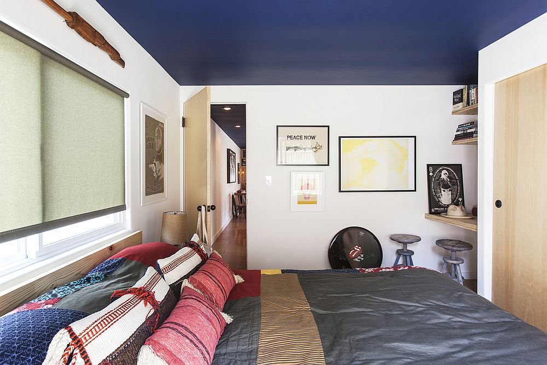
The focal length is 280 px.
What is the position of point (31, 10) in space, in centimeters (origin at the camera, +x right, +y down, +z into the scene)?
(-111, -79, 130)

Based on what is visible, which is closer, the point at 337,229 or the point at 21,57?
the point at 21,57

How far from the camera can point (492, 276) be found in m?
2.65

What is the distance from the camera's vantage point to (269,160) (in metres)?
3.64

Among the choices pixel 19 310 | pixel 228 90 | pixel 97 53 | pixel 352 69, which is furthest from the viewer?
pixel 228 90

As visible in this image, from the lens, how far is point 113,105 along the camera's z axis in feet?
6.45

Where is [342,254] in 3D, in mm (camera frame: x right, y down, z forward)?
(853, 897, 3525)

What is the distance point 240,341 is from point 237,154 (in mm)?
8849

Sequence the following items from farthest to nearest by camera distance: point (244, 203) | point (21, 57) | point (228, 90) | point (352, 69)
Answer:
1. point (244, 203)
2. point (228, 90)
3. point (352, 69)
4. point (21, 57)

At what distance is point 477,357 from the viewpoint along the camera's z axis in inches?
46.3

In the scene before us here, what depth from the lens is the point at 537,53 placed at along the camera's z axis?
218cm

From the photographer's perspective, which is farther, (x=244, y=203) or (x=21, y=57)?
(x=244, y=203)

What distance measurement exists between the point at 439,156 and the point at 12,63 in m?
4.09

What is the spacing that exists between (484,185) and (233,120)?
387 cm

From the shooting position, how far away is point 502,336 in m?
1.31

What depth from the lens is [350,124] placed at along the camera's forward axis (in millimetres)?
3635

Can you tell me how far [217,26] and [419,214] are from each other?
321 cm

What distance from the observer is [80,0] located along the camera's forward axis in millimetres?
1659

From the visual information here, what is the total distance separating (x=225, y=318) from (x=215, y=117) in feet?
13.6

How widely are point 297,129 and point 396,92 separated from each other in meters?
1.37

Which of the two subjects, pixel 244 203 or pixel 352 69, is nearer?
pixel 352 69

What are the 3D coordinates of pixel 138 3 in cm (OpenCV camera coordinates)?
(-88, -116, 184)

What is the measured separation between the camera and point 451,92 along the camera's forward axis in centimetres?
365
